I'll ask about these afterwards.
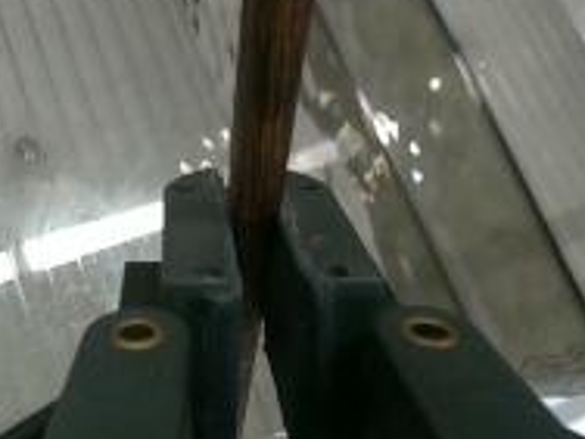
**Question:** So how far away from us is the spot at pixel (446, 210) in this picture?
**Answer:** Approximately 0.218 m.

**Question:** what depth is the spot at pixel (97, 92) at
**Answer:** Approximately 0.228 m.

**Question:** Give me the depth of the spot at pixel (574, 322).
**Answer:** Approximately 0.189 m.

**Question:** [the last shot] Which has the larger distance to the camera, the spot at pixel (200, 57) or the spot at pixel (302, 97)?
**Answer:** The spot at pixel (200, 57).

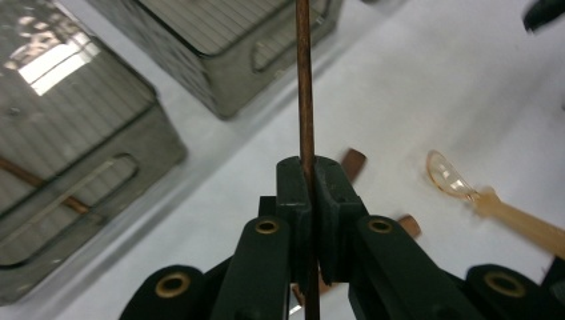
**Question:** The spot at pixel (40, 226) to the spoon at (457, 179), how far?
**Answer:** Approximately 0.306 m.

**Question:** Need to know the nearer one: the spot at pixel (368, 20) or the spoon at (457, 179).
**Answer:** The spoon at (457, 179).

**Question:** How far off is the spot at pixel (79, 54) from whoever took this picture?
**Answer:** Approximately 0.252 m.

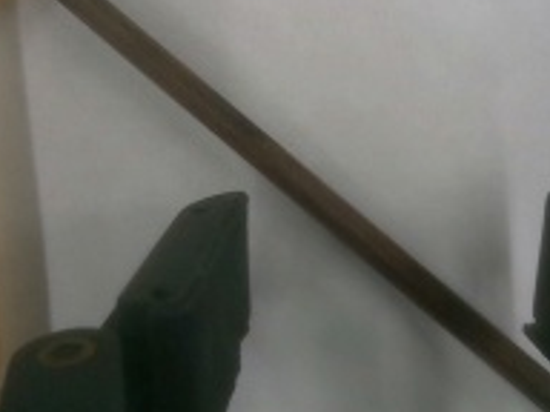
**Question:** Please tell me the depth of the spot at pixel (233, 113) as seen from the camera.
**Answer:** Approximately 0.113 m.

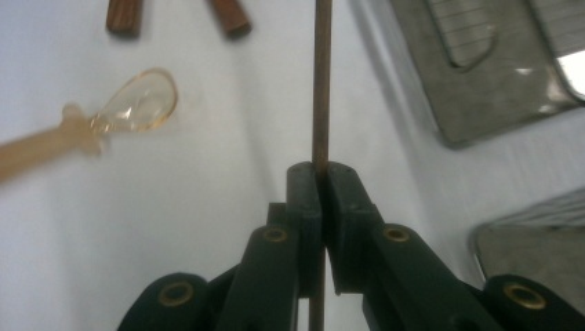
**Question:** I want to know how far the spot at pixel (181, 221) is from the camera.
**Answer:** Approximately 0.156 m.

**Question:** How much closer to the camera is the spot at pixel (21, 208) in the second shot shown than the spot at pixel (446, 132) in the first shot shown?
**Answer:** 0.077 m.

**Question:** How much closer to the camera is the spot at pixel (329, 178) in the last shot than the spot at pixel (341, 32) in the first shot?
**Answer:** 0.148 m.

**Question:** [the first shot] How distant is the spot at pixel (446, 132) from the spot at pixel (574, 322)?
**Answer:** Approximately 0.062 m.

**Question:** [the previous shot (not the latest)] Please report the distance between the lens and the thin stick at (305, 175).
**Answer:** Approximately 0.113 m.

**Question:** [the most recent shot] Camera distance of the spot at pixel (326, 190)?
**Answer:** Approximately 0.088 m.

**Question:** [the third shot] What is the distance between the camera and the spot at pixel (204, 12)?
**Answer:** Approximately 0.112 m.

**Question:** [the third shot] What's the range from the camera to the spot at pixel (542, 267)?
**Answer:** Approximately 0.085 m.

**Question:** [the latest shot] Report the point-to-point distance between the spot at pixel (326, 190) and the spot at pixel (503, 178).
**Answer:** Approximately 0.142 m.

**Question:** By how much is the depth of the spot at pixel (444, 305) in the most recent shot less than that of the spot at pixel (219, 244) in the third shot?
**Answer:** 0.029 m.

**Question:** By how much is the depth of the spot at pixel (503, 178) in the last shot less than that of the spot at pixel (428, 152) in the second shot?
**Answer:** 0.059 m.

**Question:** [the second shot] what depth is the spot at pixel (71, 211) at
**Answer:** Approximately 0.201 m.

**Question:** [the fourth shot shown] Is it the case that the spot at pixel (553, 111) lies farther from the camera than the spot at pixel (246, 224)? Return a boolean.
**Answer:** False

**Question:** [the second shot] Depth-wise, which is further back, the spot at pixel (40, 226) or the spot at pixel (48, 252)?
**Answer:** The spot at pixel (40, 226).

